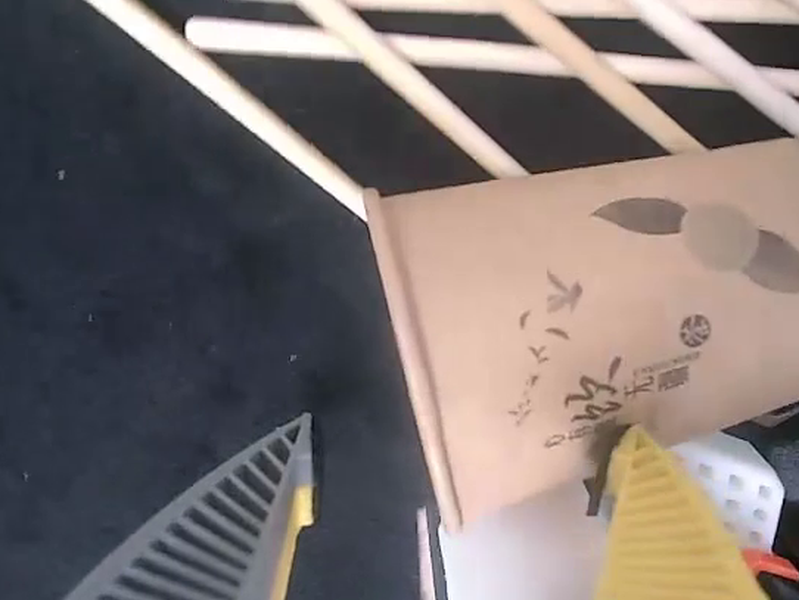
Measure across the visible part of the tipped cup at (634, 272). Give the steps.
Physical size ≈ 6.4 cm
Opposite edges: (608, 165), (677, 441)
Apparent size = √((677 − 608)² + (441 − 165)²) = 284 px
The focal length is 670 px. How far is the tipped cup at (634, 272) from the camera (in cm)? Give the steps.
Depth = focal length × physical size ÷ apparent size = 670 × 6.4 ÷ 284 = 15.1 cm
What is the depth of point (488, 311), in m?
0.135
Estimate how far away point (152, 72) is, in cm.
15.0
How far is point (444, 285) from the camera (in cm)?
13.2
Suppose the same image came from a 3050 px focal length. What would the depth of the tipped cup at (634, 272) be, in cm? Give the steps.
Depth = focal length × physical size ÷ apparent size = 3050 × 6.4 ÷ 284 = 68.7 cm
